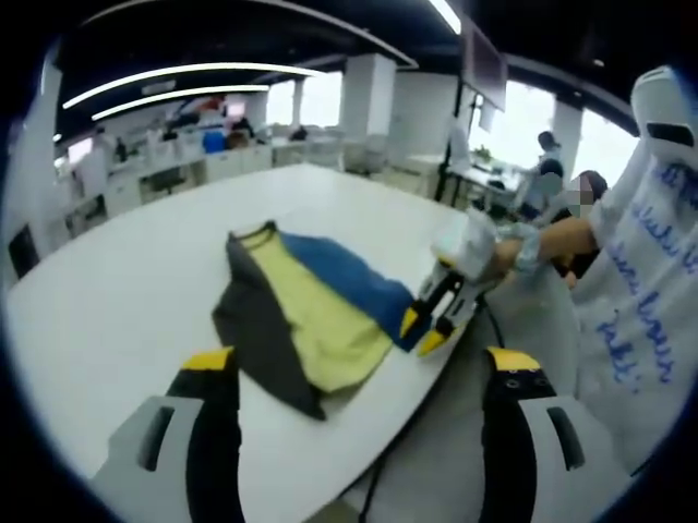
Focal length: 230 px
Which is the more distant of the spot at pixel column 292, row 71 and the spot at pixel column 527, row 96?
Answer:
The spot at pixel column 292, row 71.
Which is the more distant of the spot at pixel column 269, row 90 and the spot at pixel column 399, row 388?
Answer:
The spot at pixel column 269, row 90.
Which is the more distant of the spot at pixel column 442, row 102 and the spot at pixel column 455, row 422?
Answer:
The spot at pixel column 442, row 102.
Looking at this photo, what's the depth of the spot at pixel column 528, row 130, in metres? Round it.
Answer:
2.9 meters.
